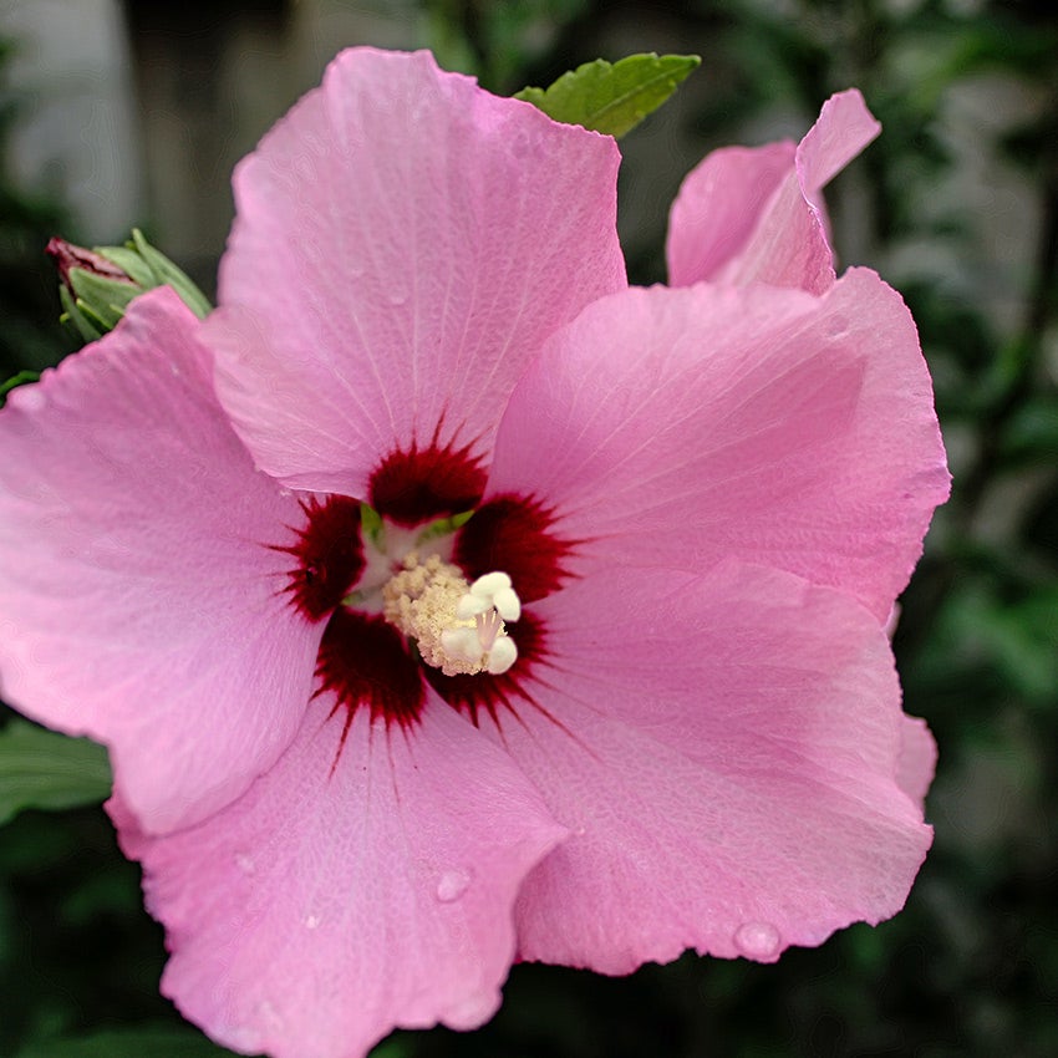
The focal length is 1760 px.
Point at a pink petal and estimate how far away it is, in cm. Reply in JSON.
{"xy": [734, 433], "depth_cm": 19.1}
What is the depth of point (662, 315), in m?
0.18
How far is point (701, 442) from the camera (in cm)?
19.2
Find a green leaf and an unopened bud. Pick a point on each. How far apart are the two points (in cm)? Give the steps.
Green leaf: pixel (614, 90), depth ~ 20.7 cm
Unopened bud: pixel (115, 281), depth ~ 19.6 cm
Offset across the image ~ 6.1 cm
Depth offset = 20.7 - 19.6 = 1.1 cm
Distance = sqrt(offset across the image**2 + depth offset**2) = sqrt(6.1**2 + 1.1**2) = 6.2 cm
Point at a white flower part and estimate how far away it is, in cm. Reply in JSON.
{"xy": [453, 615], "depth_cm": 20.7}
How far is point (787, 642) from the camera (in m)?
0.19
